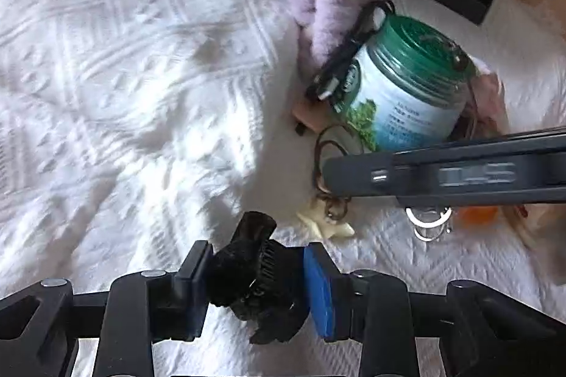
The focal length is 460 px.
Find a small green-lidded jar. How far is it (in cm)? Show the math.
Pixel: (401, 95)
Endpoints: (351, 62), (458, 118)
Size in the image = √((458 - 351)² + (118 - 62)²) = 121 px
Real size ≈ 7.4 cm
Depth = focal length × real size / size in the image = 460 × 7.4 / 121 = 28.1 cm
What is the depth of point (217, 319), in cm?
16.0
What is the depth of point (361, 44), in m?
0.28
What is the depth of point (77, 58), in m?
0.23
